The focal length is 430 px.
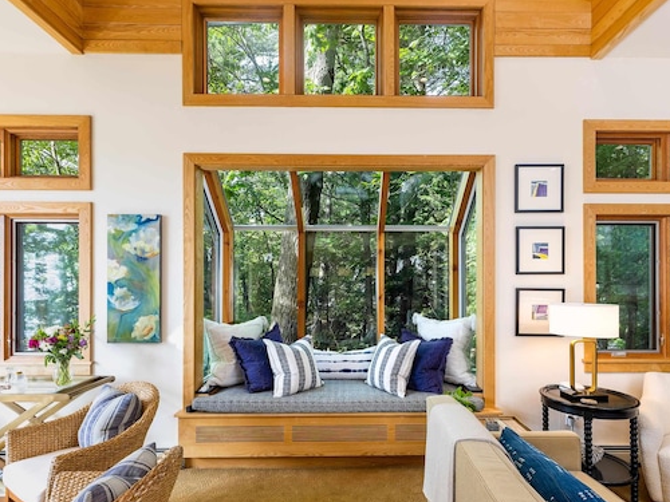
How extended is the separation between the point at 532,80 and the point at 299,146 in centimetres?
181

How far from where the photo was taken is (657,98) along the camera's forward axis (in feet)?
10.5

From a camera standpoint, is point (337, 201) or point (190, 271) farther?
point (337, 201)

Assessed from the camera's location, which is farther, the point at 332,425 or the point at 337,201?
the point at 337,201

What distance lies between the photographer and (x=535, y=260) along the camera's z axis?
3163mm

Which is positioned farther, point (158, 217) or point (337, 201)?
point (337, 201)

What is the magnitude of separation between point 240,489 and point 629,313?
312 cm

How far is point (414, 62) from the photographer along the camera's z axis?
3.35 m

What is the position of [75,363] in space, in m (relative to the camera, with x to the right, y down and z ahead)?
(-1.88, 0.82, 3.08)

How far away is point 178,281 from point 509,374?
2.55 meters

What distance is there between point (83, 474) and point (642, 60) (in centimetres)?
436

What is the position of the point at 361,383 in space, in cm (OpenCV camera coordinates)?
(21, 107, 343)

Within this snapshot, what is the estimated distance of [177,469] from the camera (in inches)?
61.3

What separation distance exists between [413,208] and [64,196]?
289cm

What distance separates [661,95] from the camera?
3.21 meters

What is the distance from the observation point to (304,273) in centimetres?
413

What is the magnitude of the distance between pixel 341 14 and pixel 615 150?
237cm

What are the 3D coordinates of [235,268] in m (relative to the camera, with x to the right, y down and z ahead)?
(-0.97, 0.17, 4.14)

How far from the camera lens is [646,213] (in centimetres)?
317

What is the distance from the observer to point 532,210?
125 inches

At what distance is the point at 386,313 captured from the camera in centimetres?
407
